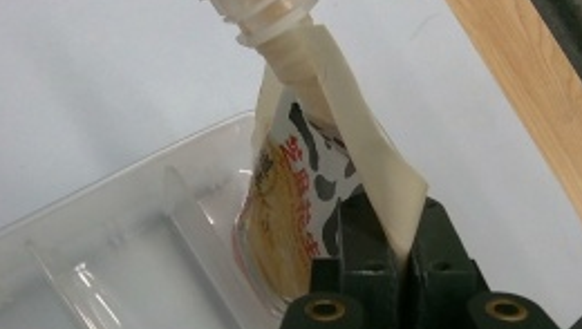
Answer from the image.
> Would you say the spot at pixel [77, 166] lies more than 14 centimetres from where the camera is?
Yes.
